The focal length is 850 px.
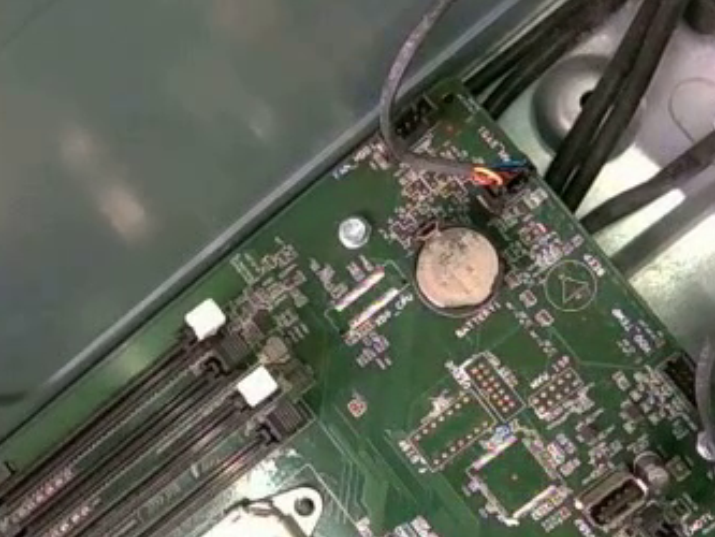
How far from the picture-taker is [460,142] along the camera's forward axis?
216mm

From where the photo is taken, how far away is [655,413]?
203 millimetres

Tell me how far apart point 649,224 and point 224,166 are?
112 millimetres

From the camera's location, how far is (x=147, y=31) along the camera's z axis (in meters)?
0.119

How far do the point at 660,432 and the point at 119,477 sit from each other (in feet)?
0.447

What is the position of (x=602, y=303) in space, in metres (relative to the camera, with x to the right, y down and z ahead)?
(0.059, 0.009, 0.207)

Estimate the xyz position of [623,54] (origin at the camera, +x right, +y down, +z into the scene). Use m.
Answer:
(0.067, -0.053, 0.220)

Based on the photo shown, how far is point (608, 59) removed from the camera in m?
0.227

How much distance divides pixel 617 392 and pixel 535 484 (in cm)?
3.0

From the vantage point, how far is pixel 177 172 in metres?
0.164

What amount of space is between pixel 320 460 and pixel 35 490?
0.077 m

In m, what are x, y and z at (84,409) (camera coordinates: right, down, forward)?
(-0.072, 0.037, 0.220)

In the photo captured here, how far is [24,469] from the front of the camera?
0.726 feet

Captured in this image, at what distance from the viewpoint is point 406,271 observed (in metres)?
0.213

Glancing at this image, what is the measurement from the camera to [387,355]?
212 mm

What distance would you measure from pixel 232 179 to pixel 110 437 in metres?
0.079

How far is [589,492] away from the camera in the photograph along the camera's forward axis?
19.8cm

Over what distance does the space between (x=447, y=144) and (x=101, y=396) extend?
11.0 cm
